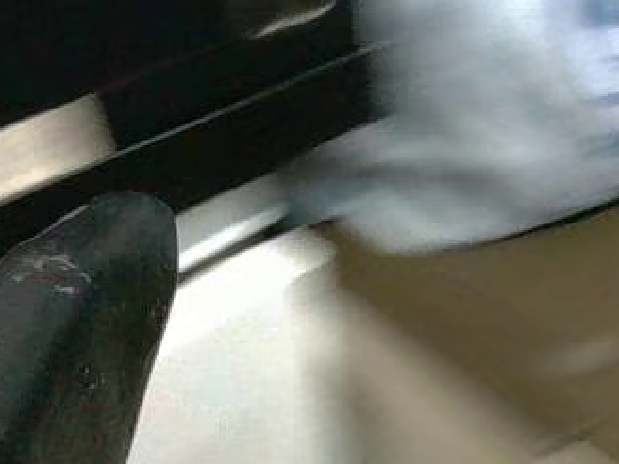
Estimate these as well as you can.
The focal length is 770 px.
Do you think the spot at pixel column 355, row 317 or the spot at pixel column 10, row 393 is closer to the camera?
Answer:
the spot at pixel column 10, row 393
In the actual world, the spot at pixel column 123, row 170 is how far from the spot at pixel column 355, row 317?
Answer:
11.2 cm
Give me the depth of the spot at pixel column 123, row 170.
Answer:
24.7 cm
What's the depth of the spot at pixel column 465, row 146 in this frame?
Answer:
29.9 cm
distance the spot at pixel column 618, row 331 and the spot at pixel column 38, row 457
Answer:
24.6 cm
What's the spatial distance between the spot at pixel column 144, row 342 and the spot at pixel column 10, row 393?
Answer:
2.9 cm
